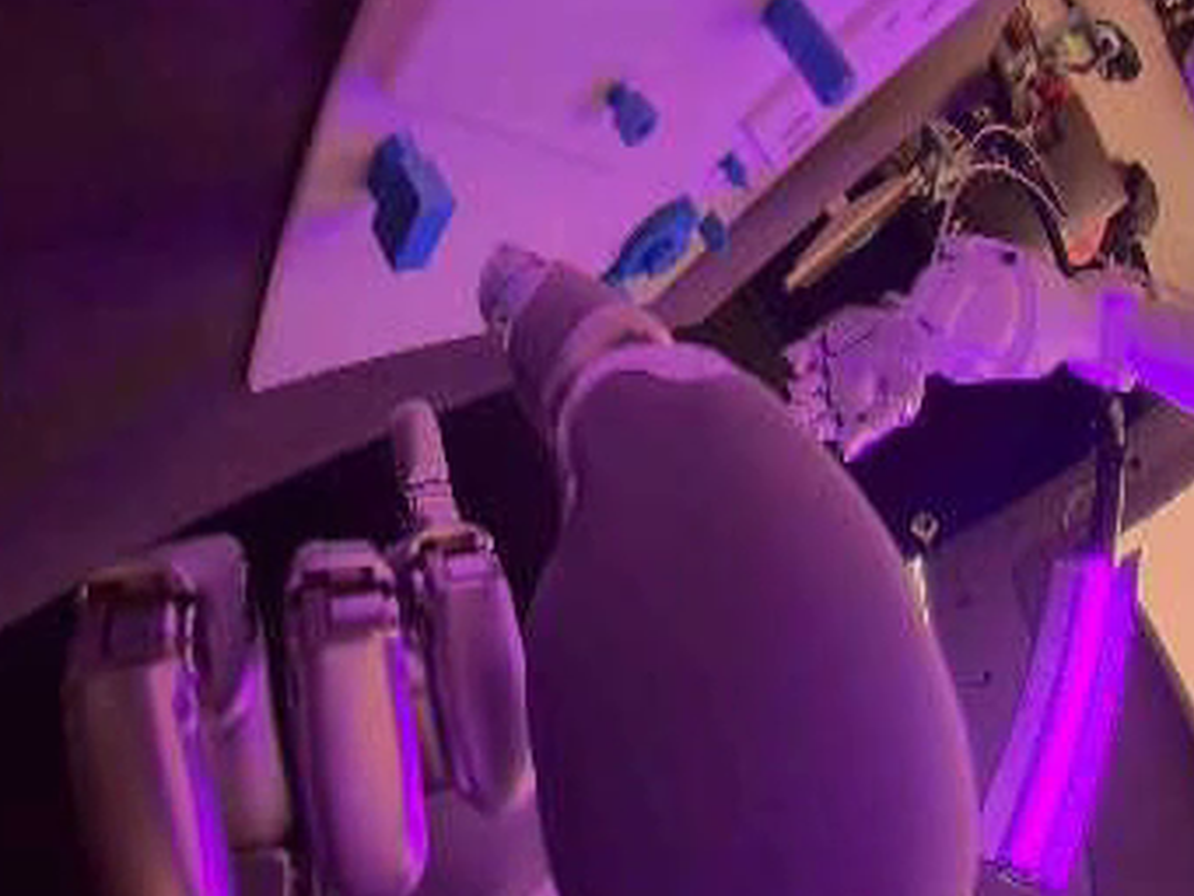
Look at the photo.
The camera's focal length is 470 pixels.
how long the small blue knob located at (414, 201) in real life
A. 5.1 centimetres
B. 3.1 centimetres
B
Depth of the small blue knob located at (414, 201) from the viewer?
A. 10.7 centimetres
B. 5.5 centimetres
A
